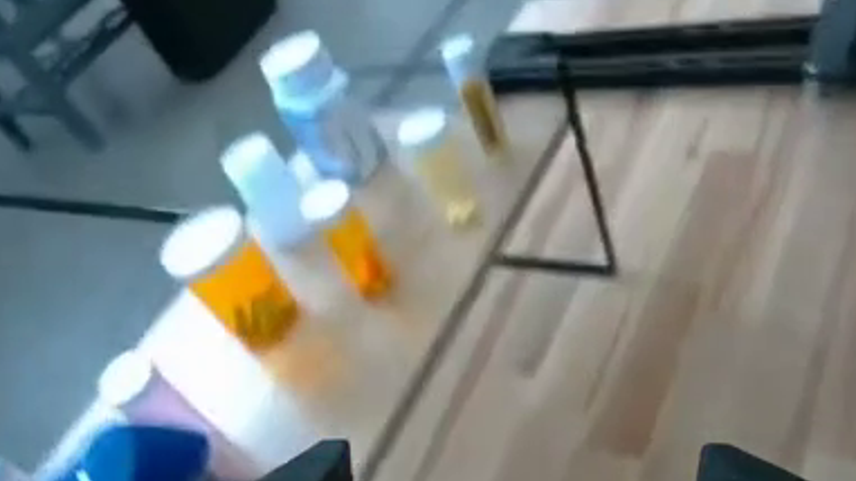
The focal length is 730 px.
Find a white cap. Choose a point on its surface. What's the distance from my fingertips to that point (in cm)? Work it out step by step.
Where the fingertips would meet: at (539, 479), depth ≈ 11.0 cm
White cap: at (205, 241), depth ≈ 36.3 cm
Forward = object depth − fingertip depth = 36.3 − 11.0 = 25.3 cm
Right of the fingertips ≈ -14.3 cm
Down from the fingertips ≈ -7.4 cm
Total distance = √(forward² + right² + down²) = √(25.3² + (-14.3)² + (-7.4)²) = 30.0 cm
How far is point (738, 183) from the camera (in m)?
0.564
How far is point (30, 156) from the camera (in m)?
3.462
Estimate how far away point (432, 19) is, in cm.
292.3
